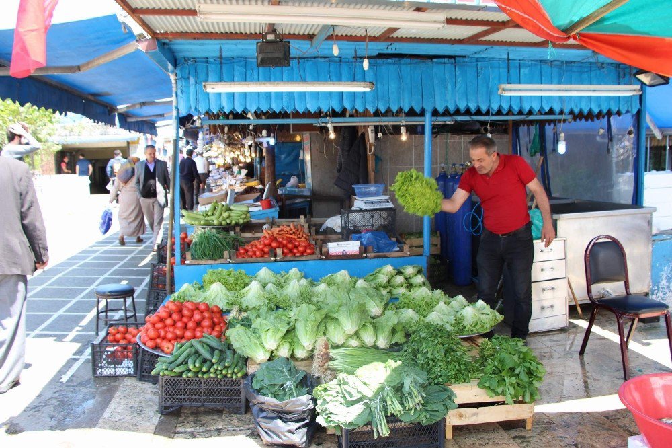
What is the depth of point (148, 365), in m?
4.711
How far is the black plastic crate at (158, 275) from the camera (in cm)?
662.5
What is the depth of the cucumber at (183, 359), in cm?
410.9
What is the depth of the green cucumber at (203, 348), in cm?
414.3
